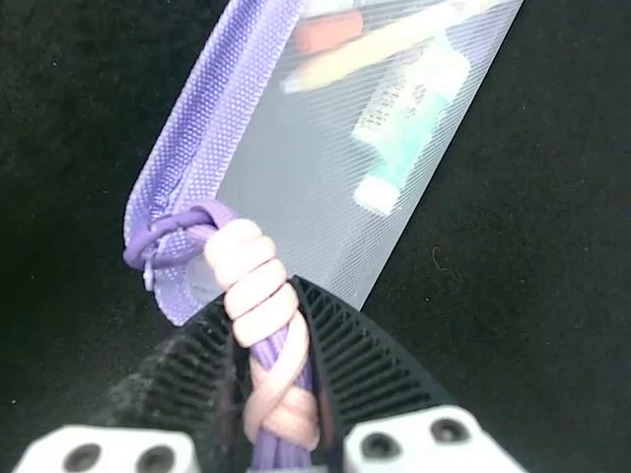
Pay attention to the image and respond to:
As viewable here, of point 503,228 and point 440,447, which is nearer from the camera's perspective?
point 440,447

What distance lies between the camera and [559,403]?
24.9 cm

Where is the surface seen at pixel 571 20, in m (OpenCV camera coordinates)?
(0.137, -0.110, 0.234)

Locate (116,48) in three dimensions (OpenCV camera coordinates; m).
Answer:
(-0.085, -0.080, 0.198)

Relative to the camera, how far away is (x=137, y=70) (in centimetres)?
20.0

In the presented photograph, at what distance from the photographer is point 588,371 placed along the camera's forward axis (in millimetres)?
251

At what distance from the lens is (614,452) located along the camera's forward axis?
0.260 metres

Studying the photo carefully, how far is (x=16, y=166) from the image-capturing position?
0.192m

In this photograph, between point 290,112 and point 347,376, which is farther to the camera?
point 290,112

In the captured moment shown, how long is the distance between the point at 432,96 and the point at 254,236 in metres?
0.137

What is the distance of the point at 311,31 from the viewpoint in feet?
0.631

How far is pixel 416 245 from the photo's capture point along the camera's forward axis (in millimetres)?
228

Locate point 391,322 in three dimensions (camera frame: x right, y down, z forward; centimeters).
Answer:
(4.2, 4.7, 22.8)

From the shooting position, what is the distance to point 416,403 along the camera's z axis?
88 millimetres

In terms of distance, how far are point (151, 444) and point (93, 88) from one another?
0.173m

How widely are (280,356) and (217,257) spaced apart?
0.028m

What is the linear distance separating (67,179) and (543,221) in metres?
0.234

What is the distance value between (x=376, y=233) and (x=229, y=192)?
0.241 feet

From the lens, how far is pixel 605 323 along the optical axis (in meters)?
0.251

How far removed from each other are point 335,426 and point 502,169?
7.46 inches

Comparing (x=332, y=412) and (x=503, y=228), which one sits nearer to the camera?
(x=332, y=412)
